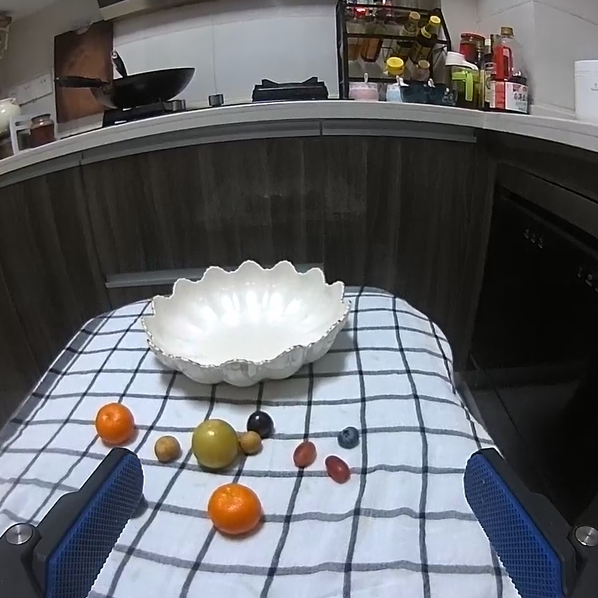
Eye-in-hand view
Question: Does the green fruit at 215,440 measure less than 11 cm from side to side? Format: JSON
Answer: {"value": true}

